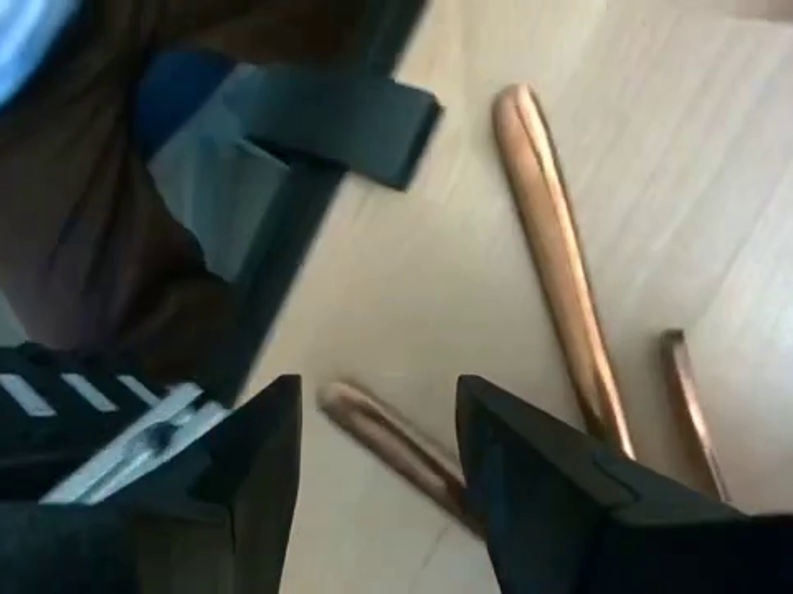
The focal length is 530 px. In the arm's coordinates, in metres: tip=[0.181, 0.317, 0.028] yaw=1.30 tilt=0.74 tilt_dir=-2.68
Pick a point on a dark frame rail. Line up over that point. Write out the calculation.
Dark frame rail: at (298, 183)
Spot straight below the gripper: (432, 391)
Offset right in the image ~ -0.038 m
Offset up in the image ~ 0.060 m
Image right, in the arm's axes = (cos(yaw), sin(yaw)) = (cos(1.30), sin(1.30)) = (0.267, 0.964)
Image up, in the arm's axes = (-sin(yaw), cos(yaw)) = (-0.964, 0.267)
Move = offset right * image right + offset up * image up = -0.038 * (0.267, 0.964) + 0.060 * (-0.964, 0.267) = (-0.068, -0.021) m
Goal = tip + move = (0.181, 0.317) + (-0.068, -0.021) = (0.113, 0.296) m
Length of the move = sqrt((-0.068)**2 + (-0.021)**2) = 0.071 m
Lined up to begin with (within 0.02 m)? 0.071 >= 0.02, so no
